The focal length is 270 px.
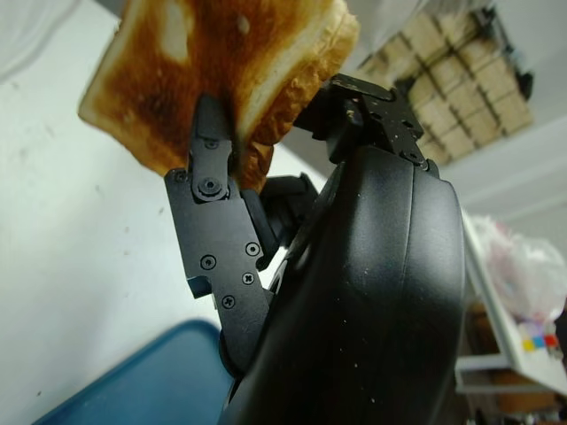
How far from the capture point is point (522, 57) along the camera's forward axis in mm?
2178

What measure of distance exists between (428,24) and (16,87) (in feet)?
9.099

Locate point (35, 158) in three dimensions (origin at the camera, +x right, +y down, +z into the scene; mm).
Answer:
(-190, -39, 210)

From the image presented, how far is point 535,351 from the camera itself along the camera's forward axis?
100.8 centimetres

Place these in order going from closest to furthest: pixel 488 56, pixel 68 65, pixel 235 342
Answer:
pixel 235 342 → pixel 68 65 → pixel 488 56

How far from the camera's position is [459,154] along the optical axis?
266.2 centimetres

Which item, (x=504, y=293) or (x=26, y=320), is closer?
(x=26, y=320)

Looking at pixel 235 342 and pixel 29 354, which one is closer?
pixel 235 342

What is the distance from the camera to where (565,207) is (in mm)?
2581

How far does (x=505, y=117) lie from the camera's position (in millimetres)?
2332

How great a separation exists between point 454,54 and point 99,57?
9.026 feet

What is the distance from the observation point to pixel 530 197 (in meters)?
2.673

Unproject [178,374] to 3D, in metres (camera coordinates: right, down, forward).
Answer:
(-0.075, 0.130, 0.208)

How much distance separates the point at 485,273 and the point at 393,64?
1993mm

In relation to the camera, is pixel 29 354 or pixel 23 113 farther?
pixel 23 113

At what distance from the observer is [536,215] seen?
107.95 inches

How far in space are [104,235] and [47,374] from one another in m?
0.100

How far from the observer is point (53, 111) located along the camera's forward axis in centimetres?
23.4

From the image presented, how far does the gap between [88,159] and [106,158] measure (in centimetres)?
1.6

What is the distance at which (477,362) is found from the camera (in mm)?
1002

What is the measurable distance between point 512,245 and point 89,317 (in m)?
1.523

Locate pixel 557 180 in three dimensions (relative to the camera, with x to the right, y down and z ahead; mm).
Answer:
(2739, -267, 2487)

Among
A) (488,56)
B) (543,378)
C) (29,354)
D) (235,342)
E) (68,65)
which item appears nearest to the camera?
(235,342)
